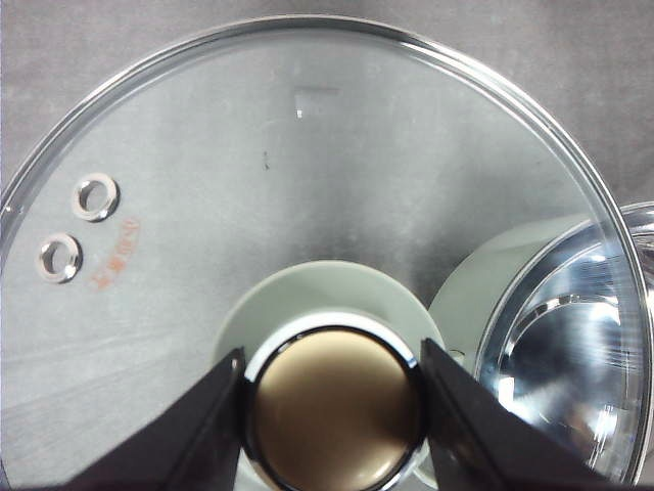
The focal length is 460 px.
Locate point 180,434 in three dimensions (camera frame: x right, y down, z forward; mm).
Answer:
(-29, 34, 83)

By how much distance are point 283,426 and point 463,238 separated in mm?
318

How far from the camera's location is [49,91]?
391 mm

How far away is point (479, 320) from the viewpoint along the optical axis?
0.261 meters

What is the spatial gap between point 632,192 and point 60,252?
48.3cm

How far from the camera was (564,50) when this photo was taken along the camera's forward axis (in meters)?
0.417

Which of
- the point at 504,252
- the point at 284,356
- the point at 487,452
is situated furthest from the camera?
the point at 504,252

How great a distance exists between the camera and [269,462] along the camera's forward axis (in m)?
0.105

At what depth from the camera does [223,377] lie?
104 millimetres

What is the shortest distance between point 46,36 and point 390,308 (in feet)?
1.390

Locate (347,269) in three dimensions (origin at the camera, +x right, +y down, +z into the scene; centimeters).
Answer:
(0.2, 0.7, 13.0)

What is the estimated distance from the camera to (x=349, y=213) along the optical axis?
395 mm

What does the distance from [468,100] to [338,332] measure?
353 mm

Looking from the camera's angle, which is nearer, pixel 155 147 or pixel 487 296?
pixel 487 296

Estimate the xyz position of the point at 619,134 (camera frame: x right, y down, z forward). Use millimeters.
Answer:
(245, -97, 410)

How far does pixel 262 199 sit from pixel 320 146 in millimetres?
68

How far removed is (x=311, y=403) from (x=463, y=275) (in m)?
0.251

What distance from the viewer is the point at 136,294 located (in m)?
0.378

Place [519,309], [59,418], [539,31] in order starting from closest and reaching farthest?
[519,309]
[59,418]
[539,31]

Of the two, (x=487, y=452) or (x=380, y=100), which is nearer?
(x=487, y=452)

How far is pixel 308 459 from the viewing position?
0.106 m

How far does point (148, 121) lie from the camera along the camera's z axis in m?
0.394

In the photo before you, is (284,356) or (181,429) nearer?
(181,429)
